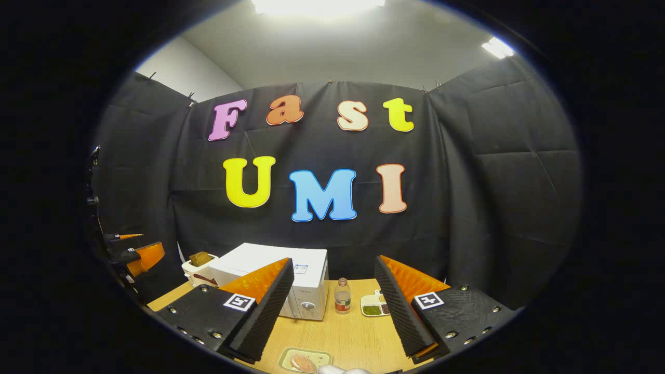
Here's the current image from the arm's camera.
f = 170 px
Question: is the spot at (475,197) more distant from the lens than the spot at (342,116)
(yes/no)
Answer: No.

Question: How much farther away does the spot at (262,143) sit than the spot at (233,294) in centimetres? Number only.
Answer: 80.3

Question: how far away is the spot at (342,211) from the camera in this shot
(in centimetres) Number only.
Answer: 86.7

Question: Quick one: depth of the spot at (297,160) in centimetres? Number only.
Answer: 87.2

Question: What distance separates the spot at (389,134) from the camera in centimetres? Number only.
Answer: 89.4

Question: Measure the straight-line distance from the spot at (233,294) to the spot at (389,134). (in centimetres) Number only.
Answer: 101.7

